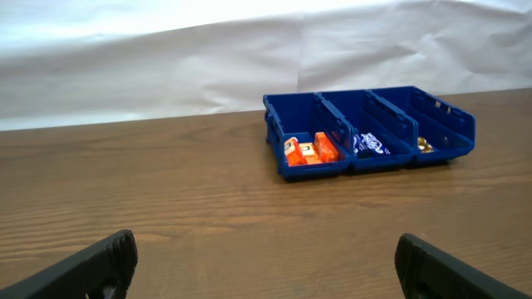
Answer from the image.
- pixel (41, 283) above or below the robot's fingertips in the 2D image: below
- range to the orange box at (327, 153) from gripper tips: 33 cm
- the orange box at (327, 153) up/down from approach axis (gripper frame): down by 11 cm
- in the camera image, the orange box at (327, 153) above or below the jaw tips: above
